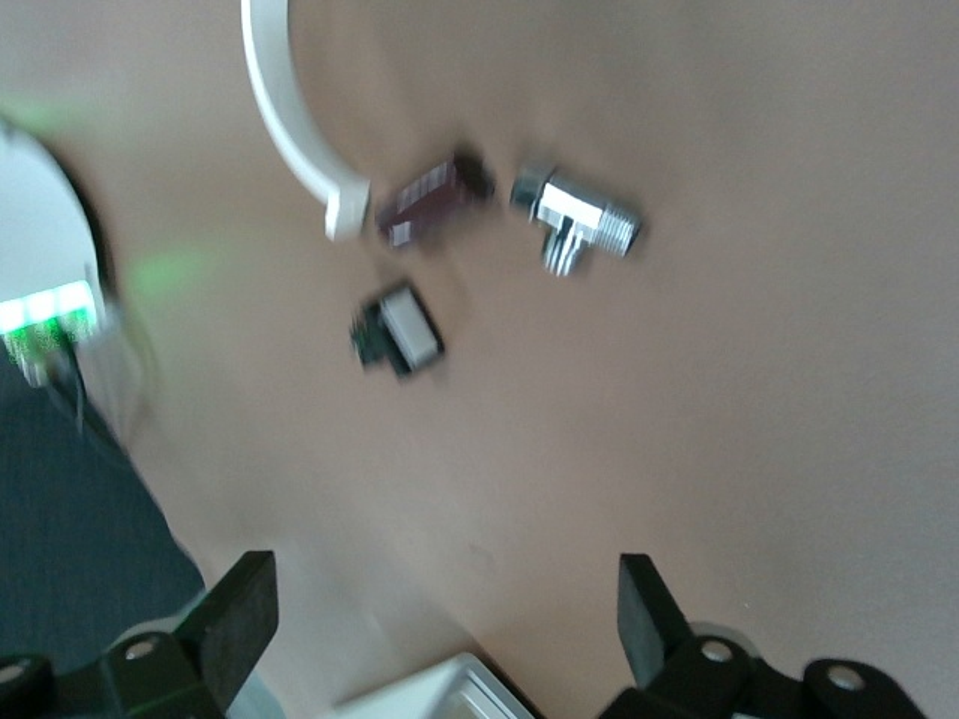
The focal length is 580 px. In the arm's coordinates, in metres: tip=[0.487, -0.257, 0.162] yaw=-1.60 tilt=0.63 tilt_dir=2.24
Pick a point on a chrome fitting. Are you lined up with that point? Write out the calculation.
Chrome fitting: at (579, 223)
Going straight down, the gripper lands at: (621, 355)
Gap right in the picture: about -0.020 m
Gap up in the picture: about 0.068 m
Picture right, in the arm's axes = (cos(yaw), sin(yaw)) = (cos(-1.60), sin(-1.60)) = (-0.029, -1.000)
Picture up, in the arm's axes = (-sin(yaw), cos(yaw)) = (1.000, -0.029)
Move = gap right * picture right + gap up * picture up = -0.020 * (-0.029, -1.000) + 0.068 * (1.000, -0.029) = (0.069, 0.018) m
Target = tip + move = (0.487, -0.257) + (0.069, 0.018) = (0.556, -0.239) m
Distance to move = sqrt(0.069^2 + 0.018^2) = 0.071 m
Lined up (within 0.02 m)? 0.071 >= 0.02, so no
